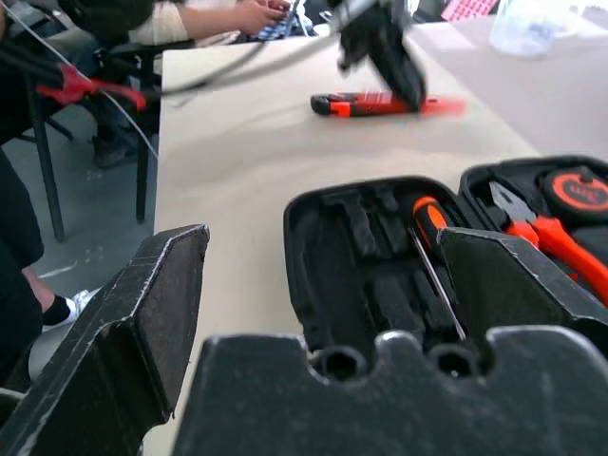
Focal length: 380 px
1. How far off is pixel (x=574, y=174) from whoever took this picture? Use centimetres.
Approx. 31.4 cm
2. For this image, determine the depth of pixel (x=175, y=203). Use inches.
Approx. 13.4 in
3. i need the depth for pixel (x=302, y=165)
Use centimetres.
Approx. 37.4 cm
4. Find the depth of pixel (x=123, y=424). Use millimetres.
Approx. 59 mm
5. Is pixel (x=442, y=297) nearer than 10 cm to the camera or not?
No
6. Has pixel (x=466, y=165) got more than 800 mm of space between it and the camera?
No
